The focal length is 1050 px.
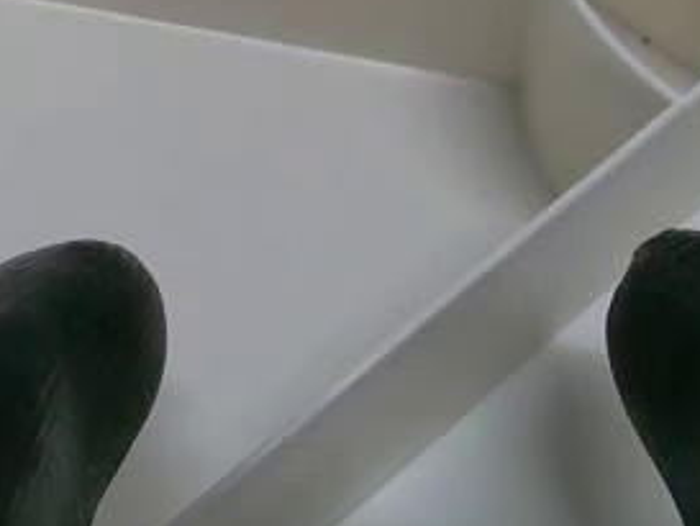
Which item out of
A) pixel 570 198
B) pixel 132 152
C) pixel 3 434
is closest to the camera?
pixel 3 434

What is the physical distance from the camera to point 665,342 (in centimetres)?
9.1

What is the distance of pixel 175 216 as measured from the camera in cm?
14.3

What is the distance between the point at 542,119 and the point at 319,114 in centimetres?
3.2

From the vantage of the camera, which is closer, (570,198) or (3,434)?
(3,434)

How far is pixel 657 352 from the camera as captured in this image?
3.61 inches

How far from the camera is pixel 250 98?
0.505 feet

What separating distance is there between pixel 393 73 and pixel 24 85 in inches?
2.27

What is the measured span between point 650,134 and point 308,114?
0.06m

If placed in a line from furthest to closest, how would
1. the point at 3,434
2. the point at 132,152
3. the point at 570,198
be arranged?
1. the point at 132,152
2. the point at 570,198
3. the point at 3,434

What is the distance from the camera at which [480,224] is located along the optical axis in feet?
0.45

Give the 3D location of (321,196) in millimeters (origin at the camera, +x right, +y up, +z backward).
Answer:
(-4, 9, -142)

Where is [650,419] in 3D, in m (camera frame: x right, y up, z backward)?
(0.026, -0.014, -0.093)

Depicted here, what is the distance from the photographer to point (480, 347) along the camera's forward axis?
4.43 inches

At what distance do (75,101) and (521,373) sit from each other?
0.08 metres

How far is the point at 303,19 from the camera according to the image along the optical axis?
155mm

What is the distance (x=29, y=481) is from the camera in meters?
0.07

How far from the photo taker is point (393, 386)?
10.6cm

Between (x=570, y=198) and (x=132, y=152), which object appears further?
(x=132, y=152)

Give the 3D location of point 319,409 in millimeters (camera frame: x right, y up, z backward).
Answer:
(-3, -14, -100)

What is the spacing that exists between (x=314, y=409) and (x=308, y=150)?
55mm

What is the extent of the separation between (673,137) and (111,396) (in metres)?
0.07
